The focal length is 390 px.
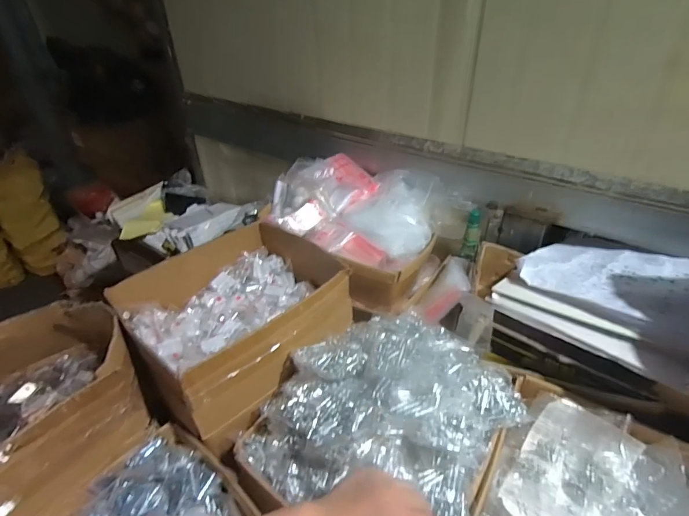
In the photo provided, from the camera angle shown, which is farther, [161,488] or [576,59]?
[576,59]

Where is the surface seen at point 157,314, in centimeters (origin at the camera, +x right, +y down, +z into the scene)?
(-30.2, 9.2, 63.3)

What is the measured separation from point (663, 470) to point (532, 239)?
1.339ft

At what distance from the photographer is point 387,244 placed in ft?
2.383

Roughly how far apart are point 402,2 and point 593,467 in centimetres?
79.5

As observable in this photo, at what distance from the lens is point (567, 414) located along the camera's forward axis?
1.818ft

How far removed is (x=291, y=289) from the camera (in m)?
0.724

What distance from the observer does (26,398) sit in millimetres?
532

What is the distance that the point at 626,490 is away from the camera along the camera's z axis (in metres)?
0.488

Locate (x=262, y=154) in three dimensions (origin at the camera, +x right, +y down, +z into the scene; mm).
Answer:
(-245, -311, 1175)

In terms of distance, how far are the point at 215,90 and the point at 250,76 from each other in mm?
149

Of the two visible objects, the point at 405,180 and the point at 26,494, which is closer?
the point at 26,494

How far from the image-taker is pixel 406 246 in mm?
748

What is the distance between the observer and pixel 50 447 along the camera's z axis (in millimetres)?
443

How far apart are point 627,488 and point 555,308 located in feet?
0.792

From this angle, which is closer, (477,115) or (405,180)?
(477,115)

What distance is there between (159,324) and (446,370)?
1.484 ft

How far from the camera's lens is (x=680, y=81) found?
0.537 m

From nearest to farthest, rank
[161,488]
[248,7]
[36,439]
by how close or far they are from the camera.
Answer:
[36,439] < [161,488] < [248,7]

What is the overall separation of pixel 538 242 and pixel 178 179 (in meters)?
1.090

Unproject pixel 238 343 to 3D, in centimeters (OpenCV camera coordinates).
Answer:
(-14.0, 11.4, 51.8)

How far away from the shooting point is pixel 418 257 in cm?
77.0

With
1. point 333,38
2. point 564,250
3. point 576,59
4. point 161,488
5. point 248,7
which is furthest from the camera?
point 248,7
